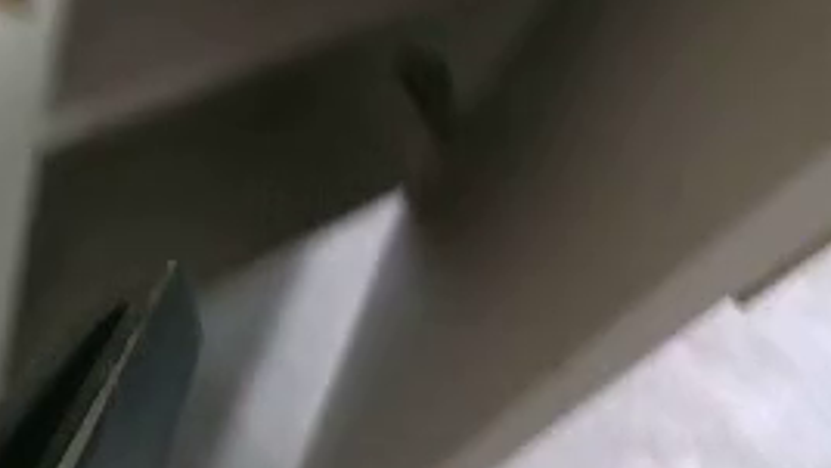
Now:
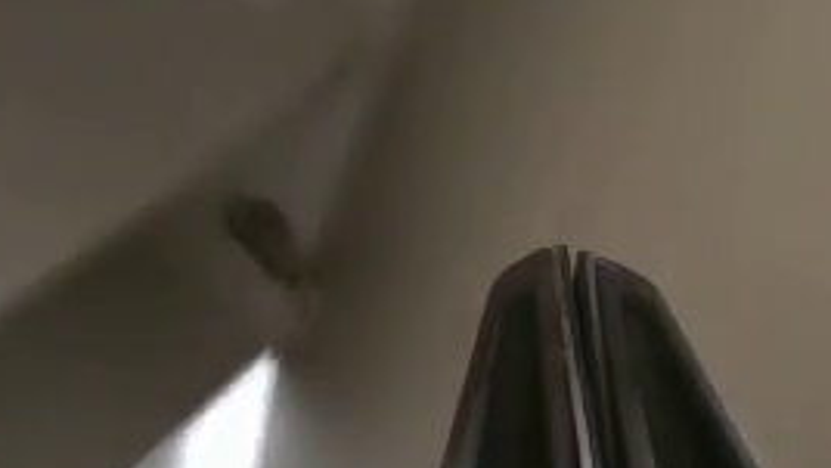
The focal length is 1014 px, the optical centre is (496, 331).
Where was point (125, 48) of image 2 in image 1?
out of view
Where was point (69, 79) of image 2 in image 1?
out of view
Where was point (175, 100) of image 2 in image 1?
out of view
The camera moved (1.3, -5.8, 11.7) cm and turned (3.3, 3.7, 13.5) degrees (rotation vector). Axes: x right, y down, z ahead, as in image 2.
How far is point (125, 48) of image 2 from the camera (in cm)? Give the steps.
Match in image 1: out of view, so can't triangulate
Depth by eye ≈ 44.9 cm
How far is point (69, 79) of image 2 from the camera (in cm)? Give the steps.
Match in image 1: out of view, so can't triangulate
Depth by eye ≈ 42.5 cm
